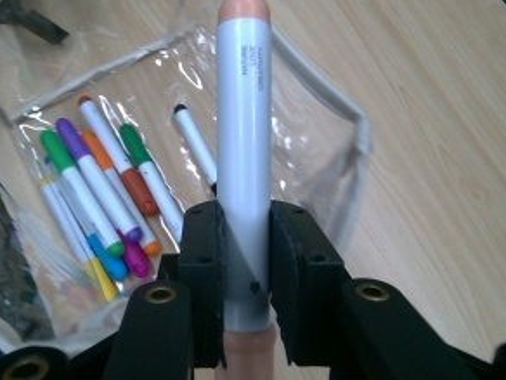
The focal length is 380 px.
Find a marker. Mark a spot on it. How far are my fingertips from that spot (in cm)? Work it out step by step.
Where the fingertips would meet: pixel (242, 226), depth ≈ 11.2 cm
Marker: pixel (245, 143), depth ≈ 10.5 cm
Forward = object depth - fingertip depth = 10.5 - 11.2 = -0.7 cm
Right of the fingertips ≈ 0.0 cm
Down from the fingertips ≈ -2.4 cm
Total distance = √(forward² + right² + down²) = √((-0.7)² + 0.0² + (-2.4)²) = 2.5 cm
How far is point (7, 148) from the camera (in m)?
0.358
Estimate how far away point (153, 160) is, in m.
0.363
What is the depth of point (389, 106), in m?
0.399
